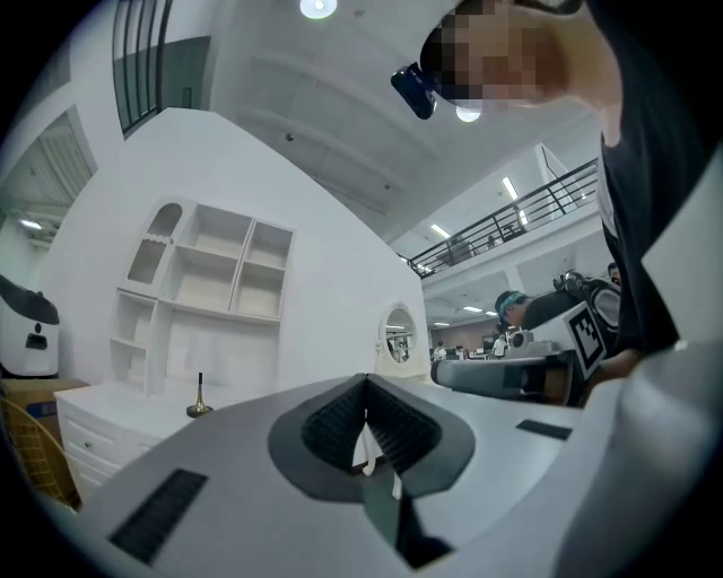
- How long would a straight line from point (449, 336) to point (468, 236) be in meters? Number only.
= 5.05
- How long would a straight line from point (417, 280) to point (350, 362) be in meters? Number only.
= 1.45
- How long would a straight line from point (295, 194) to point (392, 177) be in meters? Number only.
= 4.57
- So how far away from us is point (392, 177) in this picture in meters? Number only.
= 4.89
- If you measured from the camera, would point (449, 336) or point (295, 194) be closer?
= point (295, 194)
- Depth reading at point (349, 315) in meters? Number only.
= 1.45
